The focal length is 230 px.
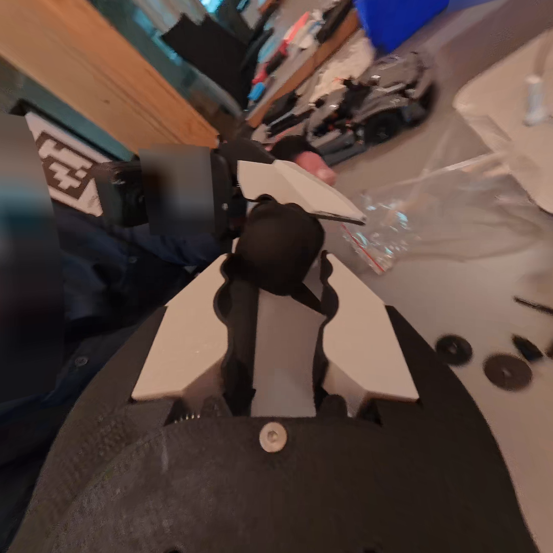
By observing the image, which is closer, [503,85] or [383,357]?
[383,357]

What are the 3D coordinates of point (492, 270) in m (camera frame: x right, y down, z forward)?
(0.179, -0.005, 0.193)

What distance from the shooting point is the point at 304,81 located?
2.146 feet

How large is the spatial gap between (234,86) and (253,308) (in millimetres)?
1322

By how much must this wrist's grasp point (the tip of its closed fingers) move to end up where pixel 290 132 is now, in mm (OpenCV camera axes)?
(24, -230, 241)

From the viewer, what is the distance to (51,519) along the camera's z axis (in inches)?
1.63

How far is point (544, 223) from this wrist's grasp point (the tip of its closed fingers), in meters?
0.215

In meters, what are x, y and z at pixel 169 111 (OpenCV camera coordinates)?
(-0.314, -0.483, 0.680)

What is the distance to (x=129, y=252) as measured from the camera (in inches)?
16.35

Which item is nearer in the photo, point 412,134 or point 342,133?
point 412,134

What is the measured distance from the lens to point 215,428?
0.051m

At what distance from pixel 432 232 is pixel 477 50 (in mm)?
270

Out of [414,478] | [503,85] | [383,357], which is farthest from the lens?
[503,85]

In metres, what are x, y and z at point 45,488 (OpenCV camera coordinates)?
(-0.045, 0.041, 0.045)

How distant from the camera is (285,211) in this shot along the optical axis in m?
0.121

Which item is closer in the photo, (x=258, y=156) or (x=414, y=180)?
(x=258, y=156)

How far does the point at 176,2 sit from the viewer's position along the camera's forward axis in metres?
3.689

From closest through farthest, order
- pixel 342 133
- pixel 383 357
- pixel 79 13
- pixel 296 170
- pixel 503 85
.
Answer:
pixel 383 357 < pixel 296 170 < pixel 503 85 < pixel 342 133 < pixel 79 13

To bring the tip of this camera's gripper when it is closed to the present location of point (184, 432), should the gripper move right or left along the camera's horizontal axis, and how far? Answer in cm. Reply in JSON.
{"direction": "left", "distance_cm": 2.0}

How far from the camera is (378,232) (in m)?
0.281

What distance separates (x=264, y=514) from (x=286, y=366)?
0.844ft

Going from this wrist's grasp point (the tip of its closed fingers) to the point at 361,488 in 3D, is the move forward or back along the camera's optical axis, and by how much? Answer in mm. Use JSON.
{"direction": "back", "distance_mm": 110}

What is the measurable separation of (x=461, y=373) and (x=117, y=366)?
0.224 m

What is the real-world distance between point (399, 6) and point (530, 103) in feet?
1.398

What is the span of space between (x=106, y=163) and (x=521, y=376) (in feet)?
1.042

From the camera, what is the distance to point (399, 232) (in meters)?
0.263

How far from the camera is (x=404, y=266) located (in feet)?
0.797
